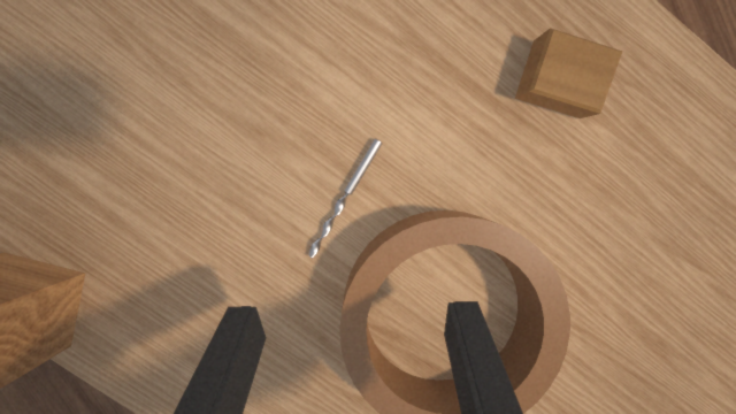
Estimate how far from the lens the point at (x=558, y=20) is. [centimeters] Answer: Somewhere near 15.0 centimetres.
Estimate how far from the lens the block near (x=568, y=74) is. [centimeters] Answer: Somewhere near 13.7 centimetres.
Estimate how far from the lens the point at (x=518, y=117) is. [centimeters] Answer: Somewhere near 15.5 centimetres.
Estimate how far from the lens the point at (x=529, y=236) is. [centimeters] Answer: Somewhere near 16.1 centimetres.
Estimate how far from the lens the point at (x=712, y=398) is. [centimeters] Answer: Somewhere near 17.2 centimetres.
